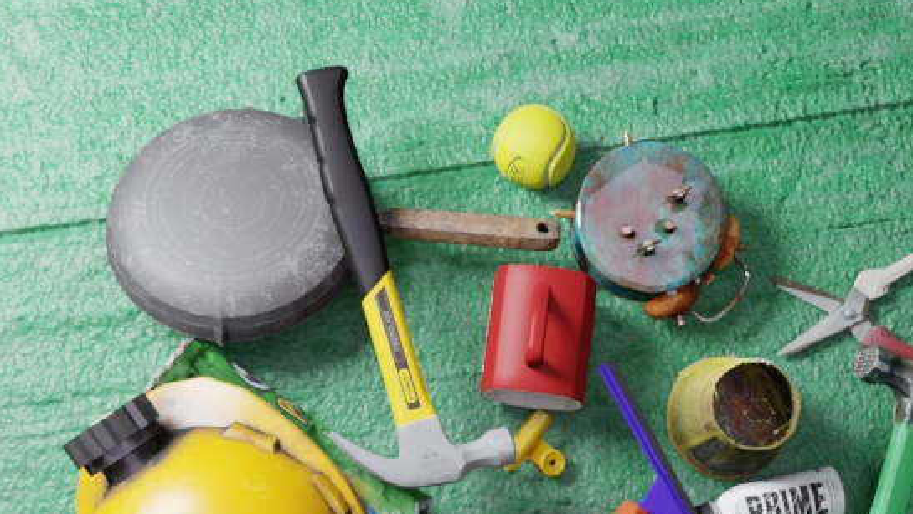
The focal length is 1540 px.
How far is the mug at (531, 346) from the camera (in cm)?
116.4
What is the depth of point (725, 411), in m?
1.122
